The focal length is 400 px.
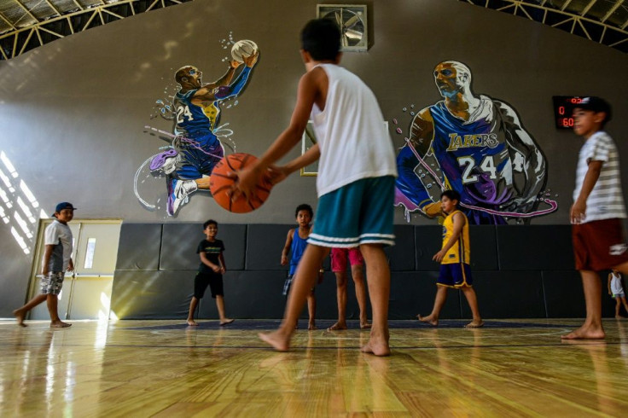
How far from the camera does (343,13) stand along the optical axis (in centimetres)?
705

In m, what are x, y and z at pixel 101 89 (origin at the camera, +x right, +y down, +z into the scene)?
(-3.76, -2.11, 7.02)

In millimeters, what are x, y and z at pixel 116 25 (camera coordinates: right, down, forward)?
(-3623, -3372, 7266)

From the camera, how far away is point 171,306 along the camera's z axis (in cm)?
604

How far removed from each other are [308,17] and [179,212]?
4145 millimetres

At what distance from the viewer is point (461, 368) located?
1024mm

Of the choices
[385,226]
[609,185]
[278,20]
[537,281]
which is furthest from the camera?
[278,20]

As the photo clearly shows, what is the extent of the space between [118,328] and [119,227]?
3.50 metres

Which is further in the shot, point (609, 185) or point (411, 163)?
point (411, 163)

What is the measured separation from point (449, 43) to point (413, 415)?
7.65 metres

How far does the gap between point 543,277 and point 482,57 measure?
391cm

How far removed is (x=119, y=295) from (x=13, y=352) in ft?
16.9

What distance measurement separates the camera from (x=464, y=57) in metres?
7.04

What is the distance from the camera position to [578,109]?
7.41 ft

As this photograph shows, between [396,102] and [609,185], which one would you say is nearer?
[609,185]

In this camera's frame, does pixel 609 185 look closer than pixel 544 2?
Yes

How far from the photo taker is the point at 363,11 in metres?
7.09

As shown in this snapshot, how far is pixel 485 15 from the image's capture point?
722 centimetres

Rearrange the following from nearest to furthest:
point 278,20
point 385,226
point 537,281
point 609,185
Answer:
point 385,226
point 609,185
point 537,281
point 278,20

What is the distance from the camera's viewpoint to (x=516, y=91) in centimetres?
696

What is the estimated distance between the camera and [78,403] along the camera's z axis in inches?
24.5

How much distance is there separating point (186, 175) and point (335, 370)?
611 cm

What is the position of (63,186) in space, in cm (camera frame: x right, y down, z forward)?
(-423, -38, 669)
